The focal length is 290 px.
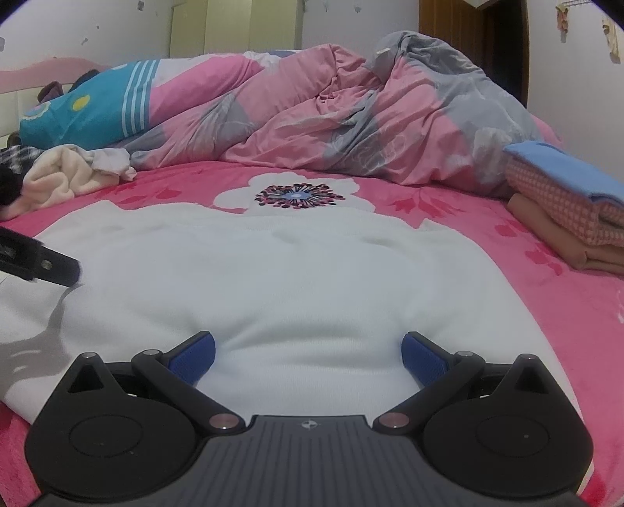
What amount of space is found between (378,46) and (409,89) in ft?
0.632

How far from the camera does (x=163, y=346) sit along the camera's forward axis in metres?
0.124

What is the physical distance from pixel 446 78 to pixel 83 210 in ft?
2.788

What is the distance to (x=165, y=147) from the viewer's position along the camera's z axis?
23.54 inches

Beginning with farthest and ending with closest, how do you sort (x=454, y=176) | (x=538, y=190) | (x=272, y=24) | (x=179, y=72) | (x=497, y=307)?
(x=272, y=24) > (x=179, y=72) > (x=454, y=176) > (x=538, y=190) > (x=497, y=307)

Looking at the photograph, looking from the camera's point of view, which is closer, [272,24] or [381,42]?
[381,42]

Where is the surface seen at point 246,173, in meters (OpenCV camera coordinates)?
(-0.124, -0.182, 0.534)

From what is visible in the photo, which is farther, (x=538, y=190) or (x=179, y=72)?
(x=179, y=72)

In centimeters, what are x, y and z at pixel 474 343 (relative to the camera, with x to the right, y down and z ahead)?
(8.9, 4.1, 13.7)

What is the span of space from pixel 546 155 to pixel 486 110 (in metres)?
0.226

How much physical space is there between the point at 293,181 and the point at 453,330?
417 millimetres

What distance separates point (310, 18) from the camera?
1.853m

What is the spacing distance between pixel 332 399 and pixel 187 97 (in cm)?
79.1

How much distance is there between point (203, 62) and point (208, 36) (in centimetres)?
155.9

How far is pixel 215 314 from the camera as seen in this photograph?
0.511 feet

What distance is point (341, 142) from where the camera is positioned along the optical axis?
54.5 cm

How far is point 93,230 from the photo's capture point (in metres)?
0.261

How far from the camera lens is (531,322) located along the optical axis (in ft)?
0.491

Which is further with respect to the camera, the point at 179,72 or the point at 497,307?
the point at 179,72

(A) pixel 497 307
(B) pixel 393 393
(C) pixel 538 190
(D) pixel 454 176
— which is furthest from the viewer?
(D) pixel 454 176

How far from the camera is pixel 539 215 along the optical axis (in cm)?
37.2

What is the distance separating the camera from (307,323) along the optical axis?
151mm

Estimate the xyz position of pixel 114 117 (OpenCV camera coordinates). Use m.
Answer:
(-0.509, -0.390, 0.553)
